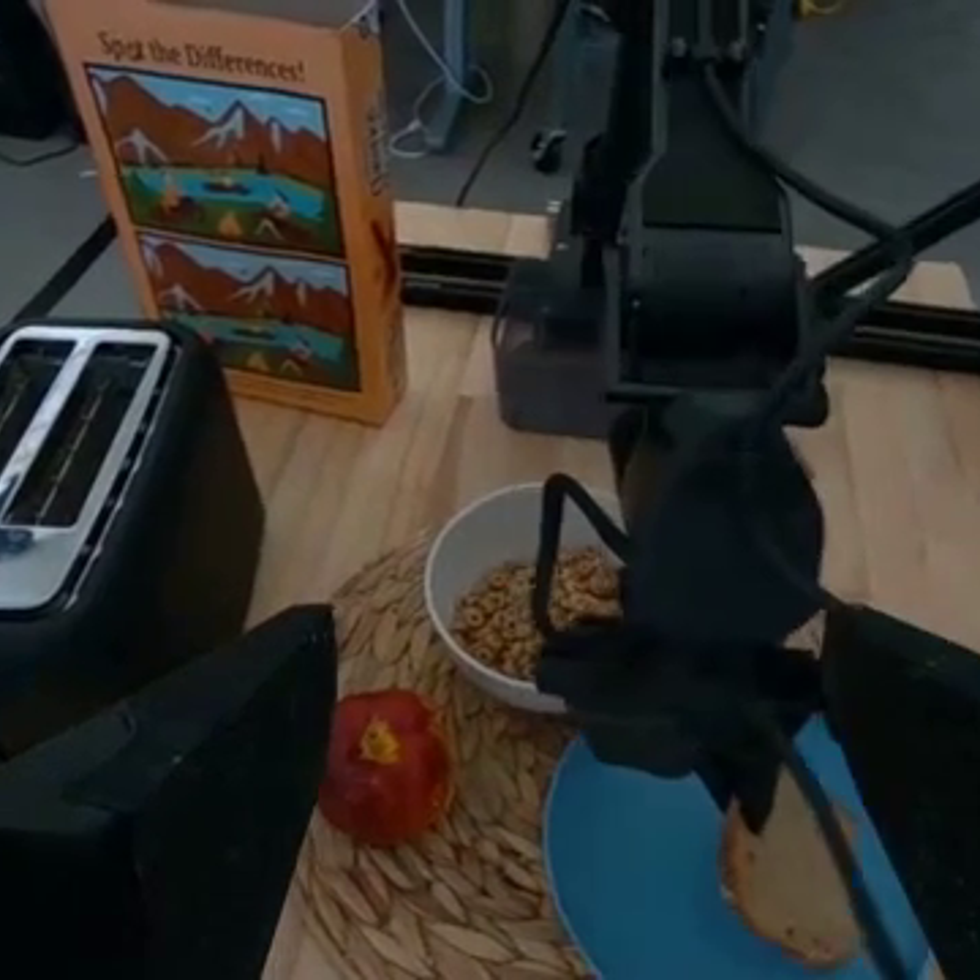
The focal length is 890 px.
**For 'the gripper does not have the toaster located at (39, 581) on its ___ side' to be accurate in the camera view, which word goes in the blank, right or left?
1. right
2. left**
1.

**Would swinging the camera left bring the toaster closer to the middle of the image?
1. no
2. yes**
2.

